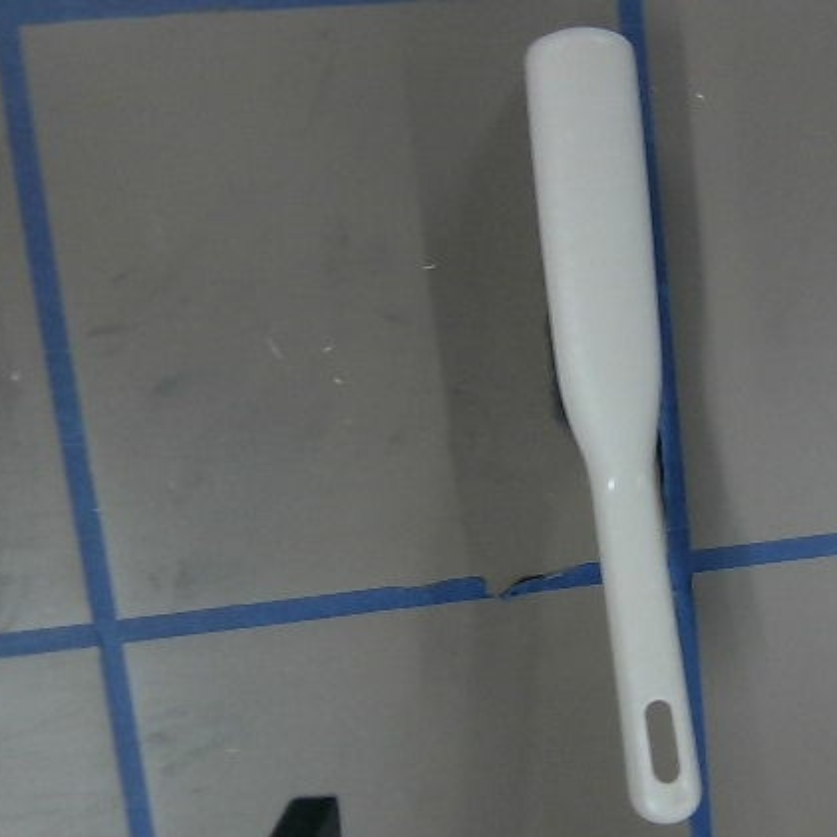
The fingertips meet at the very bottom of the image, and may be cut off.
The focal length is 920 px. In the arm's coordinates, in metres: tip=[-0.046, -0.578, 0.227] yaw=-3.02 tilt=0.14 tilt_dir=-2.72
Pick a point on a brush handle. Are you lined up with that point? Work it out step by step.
Brush handle: pixel (579, 70)
Going straight down, the gripper lands at: (509, 583)
Error right in the image ≈ 0.023 m
Error up in the image ≈ 0.188 m
Image right, in the arm's axes = (cos(yaw), sin(yaw)) = (cos(-3.02), sin(-3.02)) = (-0.993, -0.121)
Image up, in the arm's axes = (-sin(yaw), cos(yaw)) = (0.121, -0.993)
Move = error right × image right + error up × image up = 0.023 × (-0.993, -0.121) + 0.188 × (0.121, -0.993) = (0.000, -0.189) m
Target = tip + move = (-0.046, -0.578) + (0.000, -0.189) = (-0.046, -0.767) m
Length of the move = √(0.000² + (-0.189)²) = 0.189 m
Lined up (within 0.02 m)? 0.189 ≥ 0.02, so no
